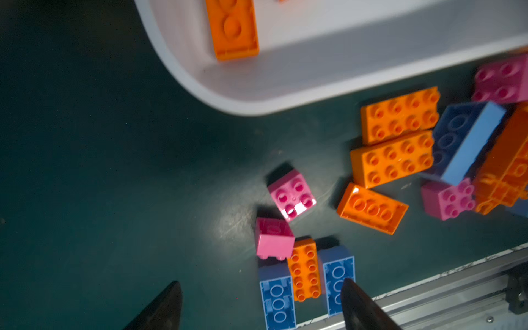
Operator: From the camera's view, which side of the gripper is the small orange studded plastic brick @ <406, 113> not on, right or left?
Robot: left
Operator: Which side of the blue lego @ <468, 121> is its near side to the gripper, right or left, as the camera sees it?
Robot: left
